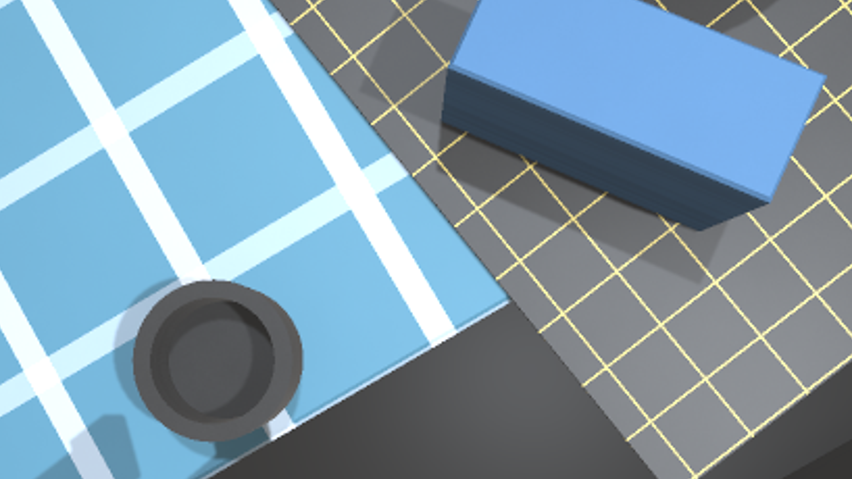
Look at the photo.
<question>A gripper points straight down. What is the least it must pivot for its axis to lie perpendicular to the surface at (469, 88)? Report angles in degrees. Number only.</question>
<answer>89</answer>
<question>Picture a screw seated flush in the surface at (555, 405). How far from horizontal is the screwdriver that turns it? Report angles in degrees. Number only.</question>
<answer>90</answer>
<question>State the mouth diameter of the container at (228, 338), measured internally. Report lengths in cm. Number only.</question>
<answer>3</answer>
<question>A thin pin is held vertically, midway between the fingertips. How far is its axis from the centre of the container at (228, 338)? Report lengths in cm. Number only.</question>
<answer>5</answer>
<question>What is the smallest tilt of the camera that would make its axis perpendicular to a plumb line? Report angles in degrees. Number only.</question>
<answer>82</answer>
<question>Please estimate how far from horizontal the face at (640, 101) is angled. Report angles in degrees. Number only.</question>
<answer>0</answer>
